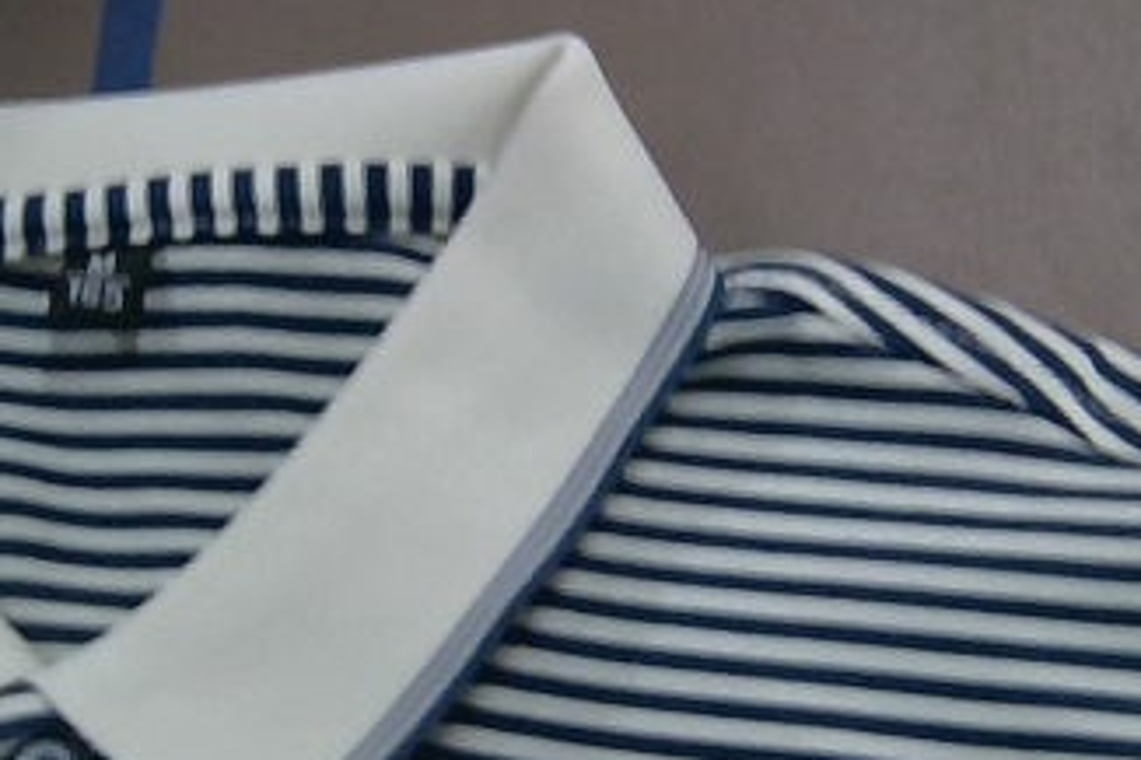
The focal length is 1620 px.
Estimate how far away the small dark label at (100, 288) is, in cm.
24.8
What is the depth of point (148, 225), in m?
0.250
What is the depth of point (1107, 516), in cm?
22.4
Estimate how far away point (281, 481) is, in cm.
23.6
